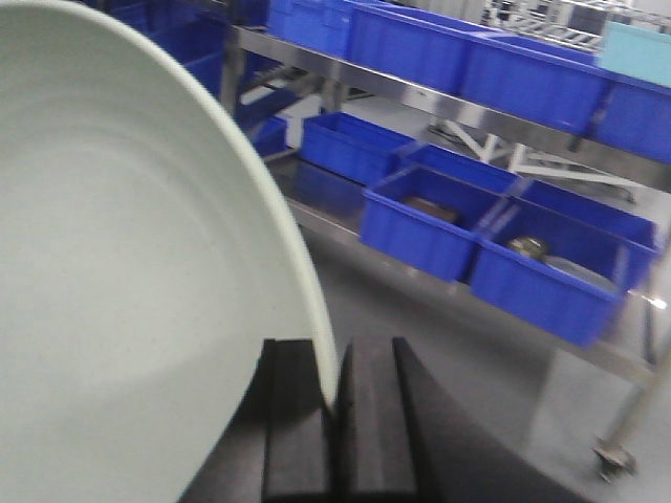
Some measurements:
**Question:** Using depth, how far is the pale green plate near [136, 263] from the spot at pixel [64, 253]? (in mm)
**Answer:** 26 mm

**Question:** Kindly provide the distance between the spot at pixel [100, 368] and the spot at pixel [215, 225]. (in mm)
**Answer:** 63 mm

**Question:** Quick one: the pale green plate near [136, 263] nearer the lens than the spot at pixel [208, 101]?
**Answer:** No

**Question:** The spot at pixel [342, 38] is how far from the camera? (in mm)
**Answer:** 1577 mm

